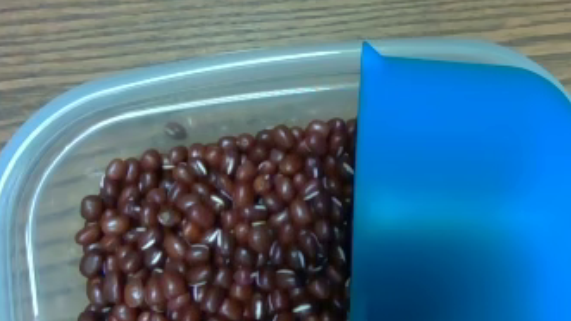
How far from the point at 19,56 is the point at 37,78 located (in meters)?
0.010

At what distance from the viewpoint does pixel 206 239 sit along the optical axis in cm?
16.2

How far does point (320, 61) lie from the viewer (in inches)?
5.82

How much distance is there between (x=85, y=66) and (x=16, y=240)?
98 mm

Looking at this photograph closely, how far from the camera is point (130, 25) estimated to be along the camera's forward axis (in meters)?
0.226

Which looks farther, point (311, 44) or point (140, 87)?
point (311, 44)

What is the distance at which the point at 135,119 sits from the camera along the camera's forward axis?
0.152 metres

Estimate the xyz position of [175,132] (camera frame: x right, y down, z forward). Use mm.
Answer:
(-30, -8, 165)

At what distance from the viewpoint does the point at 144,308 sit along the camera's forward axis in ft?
0.533

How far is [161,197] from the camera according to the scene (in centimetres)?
16.8

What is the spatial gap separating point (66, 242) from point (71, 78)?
0.083 metres

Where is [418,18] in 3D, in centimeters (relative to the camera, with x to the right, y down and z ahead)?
(5.4, -5.7, 22.6)

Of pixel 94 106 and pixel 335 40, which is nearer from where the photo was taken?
pixel 94 106

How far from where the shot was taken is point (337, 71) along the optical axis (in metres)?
0.150

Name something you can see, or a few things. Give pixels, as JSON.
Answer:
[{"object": "small blue plastic scoop", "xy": [475, 278]}, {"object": "clear plastic tub", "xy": [18, 192]}]

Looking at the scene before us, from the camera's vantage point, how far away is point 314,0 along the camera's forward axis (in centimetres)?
22.7

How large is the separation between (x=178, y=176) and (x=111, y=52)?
7.7cm
